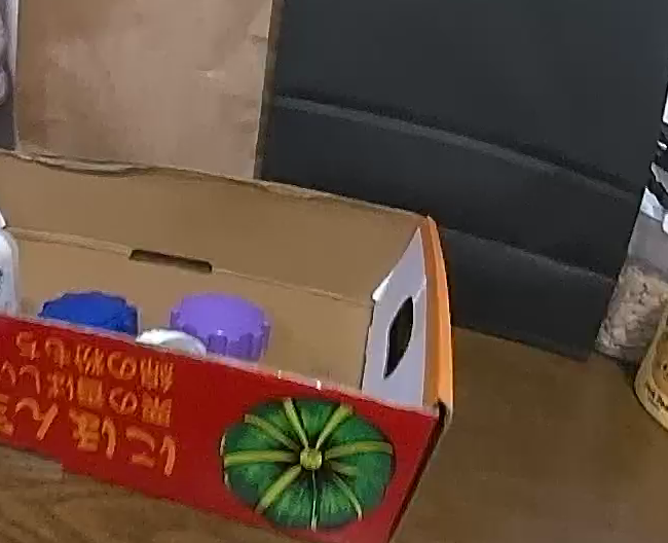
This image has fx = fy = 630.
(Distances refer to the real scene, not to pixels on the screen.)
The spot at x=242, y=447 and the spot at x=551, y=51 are 31.4 centimetres apart.
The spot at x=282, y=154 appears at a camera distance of 40.0 centimetres.
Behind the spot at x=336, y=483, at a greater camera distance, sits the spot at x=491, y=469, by 8.3 centimetres.
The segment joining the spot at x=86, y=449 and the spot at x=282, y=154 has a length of 24.0 centimetres.
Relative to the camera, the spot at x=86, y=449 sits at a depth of 21.4 centimetres.
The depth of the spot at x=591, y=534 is 25.9 centimetres.
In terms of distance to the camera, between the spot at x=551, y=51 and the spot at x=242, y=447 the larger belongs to the spot at x=551, y=51.
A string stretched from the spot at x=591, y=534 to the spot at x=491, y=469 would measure 5.8 centimetres.
